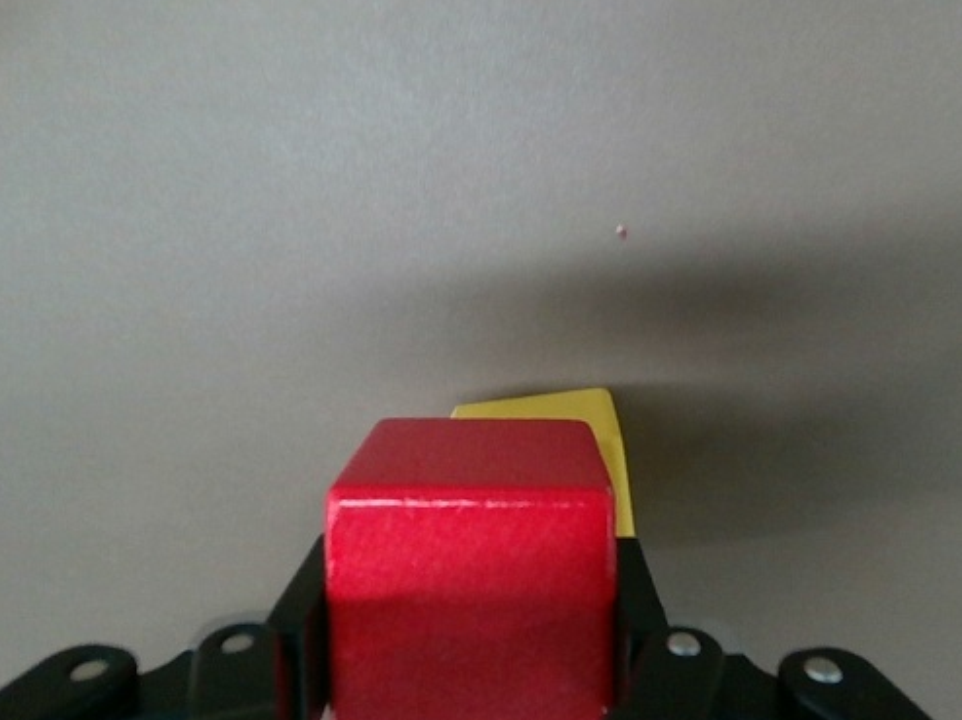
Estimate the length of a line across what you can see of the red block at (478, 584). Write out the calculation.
Actual size ≈ 5.0 cm
Edge pixels: (326, 584), (615, 584)
Apparent size = 615 − 326 = 289 px
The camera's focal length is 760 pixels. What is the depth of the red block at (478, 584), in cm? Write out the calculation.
Depth = focal length × actual size / apparent size = 760 × 5.0 / 289 = 13.1 cm
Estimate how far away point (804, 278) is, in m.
0.232
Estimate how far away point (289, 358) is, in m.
0.240
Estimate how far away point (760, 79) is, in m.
0.225
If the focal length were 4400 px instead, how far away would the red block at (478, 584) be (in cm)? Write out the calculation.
Depth = focal length × actual size / apparent size = 4400 × 5.0 / 289 = 76.1 cm
